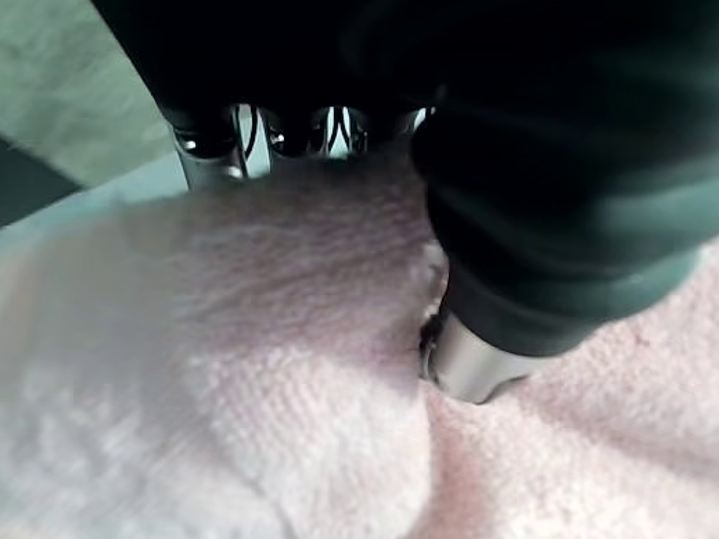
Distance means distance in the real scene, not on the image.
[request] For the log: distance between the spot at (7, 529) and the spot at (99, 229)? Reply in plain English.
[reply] Approximately 10.6 cm.
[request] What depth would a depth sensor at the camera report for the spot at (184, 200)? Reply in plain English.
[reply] Close to 14.8 cm.
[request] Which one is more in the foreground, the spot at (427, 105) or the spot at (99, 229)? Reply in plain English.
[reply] The spot at (427, 105) is nearer.
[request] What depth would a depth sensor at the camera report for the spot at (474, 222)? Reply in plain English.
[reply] Maybe 6.7 cm.
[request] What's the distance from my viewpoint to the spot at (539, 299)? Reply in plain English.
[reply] I'd say 6.7 cm.
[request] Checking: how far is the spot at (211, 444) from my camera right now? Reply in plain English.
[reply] 12.4 cm from the camera.
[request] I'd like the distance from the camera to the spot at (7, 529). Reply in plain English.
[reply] Around 13.5 cm.
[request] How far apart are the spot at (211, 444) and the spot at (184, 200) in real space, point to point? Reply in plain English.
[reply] Roughly 8.0 cm.
